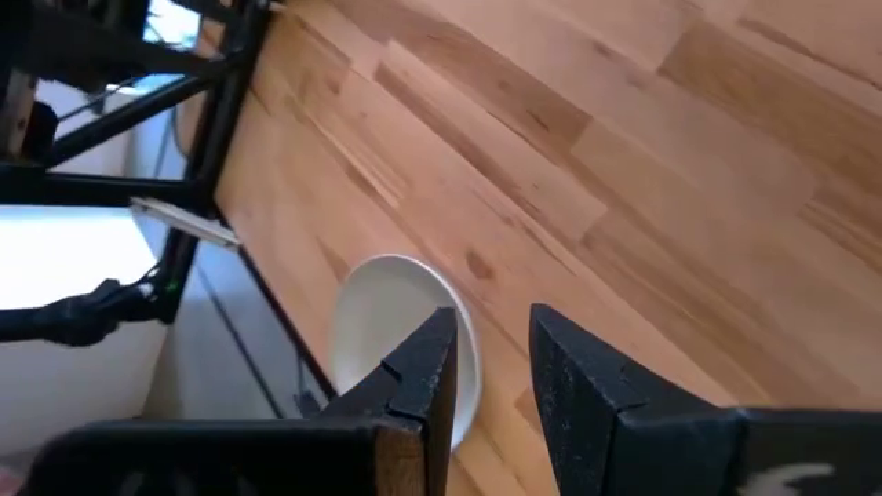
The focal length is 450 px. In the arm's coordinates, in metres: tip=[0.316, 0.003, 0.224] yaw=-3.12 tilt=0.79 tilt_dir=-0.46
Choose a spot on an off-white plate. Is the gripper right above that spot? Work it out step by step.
Off-white plate: at (396, 290)
Spot straight below the gripper: (709, 270)
Offset right in the picture ≈ -0.277 m
Offset up in the picture ≈ -0.033 m
Picture right, in the arm's axes = (cos(yaw), sin(yaw)) = (cos(-3.12), sin(-3.12)) = (-1.000, -0.022)
Picture up, in the arm's axes = (-sin(yaw), cos(yaw)) = (0.022, -1.000)
Move = offset right × picture right + offset up × picture up = -0.277 × (-1.000, -0.022) + (-0.033) × (0.022, -1.000) = (0.276, 0.039) m
Goal = tip + move = (0.316, 0.003) + (0.276, 0.039) = (0.592, 0.042) m
Distance to move = √(0.276² + 0.039²) = 0.279 m
Lined up (within 0.02 m)? 0.279 ≥ 0.02, so no
